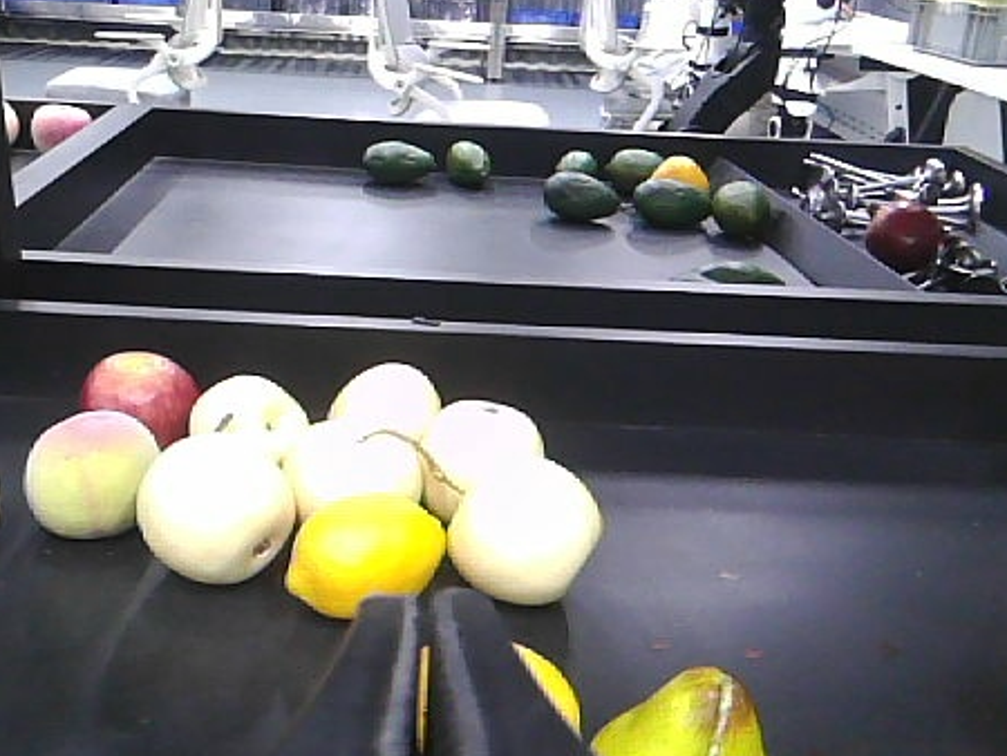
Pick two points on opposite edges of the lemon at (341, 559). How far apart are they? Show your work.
Actual span ≈ 8.7 cm
Edges: (286, 580), (439, 524)
Span in pixels = √((439 - 286)² + (580 - 524)²) = 163 px
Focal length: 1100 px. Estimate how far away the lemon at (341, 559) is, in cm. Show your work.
Depth = focal length × actual span / span in pixels = 1100 × 8.7 / 163 = 58.7 cm
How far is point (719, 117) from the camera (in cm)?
244.3
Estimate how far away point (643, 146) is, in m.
1.568
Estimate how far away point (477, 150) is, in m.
1.502
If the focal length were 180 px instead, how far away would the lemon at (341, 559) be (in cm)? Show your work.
Depth = focal length × actual span / span in pixels = 180 × 8.7 / 163 = 9.6 cm
